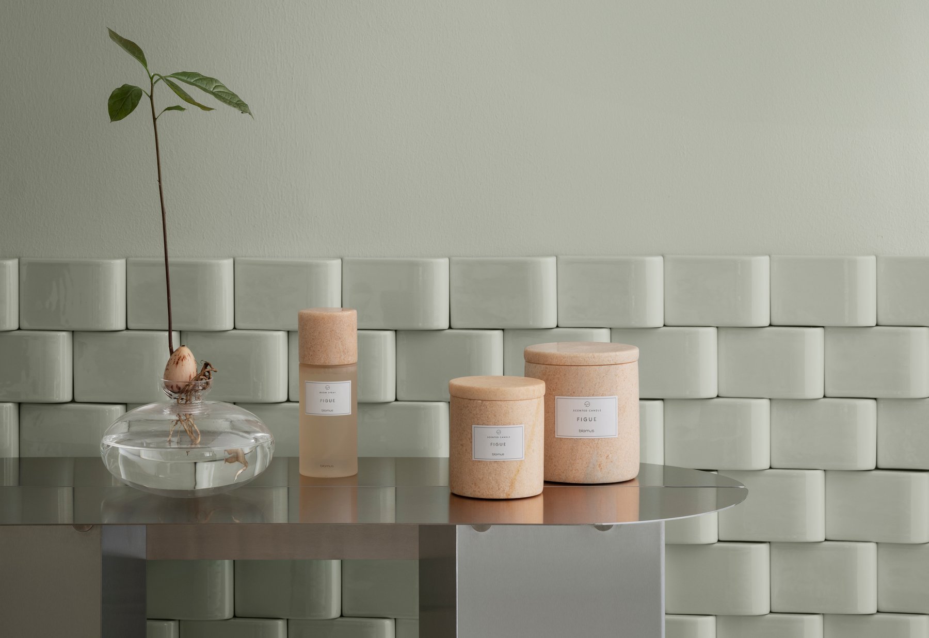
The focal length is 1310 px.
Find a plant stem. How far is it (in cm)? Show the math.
Pixel: (162, 206)
Opposite edges: (151, 78), (171, 354)
Span in the image = sqrt((171 - 151)^2 + (354 - 78)^2) = 277 px
Real span: about 22.0 cm
Depth = focal length * real span / span in the image = 1310 * 22.0 / 277 = 104.0 cm
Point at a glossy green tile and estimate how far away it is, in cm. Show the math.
Pixel: (611, 291)
Opposite edges: (558, 290), (662, 292)
Span in the image = sqrt((662 - 558)^2 + (292 - 290)^2) = 104 px
Real span: about 9.3 cm
Depth = focal length * real span / span in the image = 1310 * 9.3 / 104 = 117.1 cm
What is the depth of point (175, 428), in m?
1.016
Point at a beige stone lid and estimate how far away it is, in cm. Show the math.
Pixel: (580, 353)
Opposite edges: (523, 354), (637, 353)
Span in the image = sqrt((637 - 523)^2 + (354 - 353)^2) = 114 px
Real span: about 9.0 cm
Depth = focal length * real span / span in the image = 1310 * 9.0 / 114 = 103.4 cm
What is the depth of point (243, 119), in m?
1.185
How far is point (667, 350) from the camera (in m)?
1.172
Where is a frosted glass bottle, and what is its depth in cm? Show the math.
Pixel: (328, 392)
Opposite edges: (328, 308), (328, 476)
Span in the image = 476 - 308 = 168 px
Real span: about 13.4 cm
Depth = focal length * real span / span in the image = 1310 * 13.4 / 168 = 104.5 cm
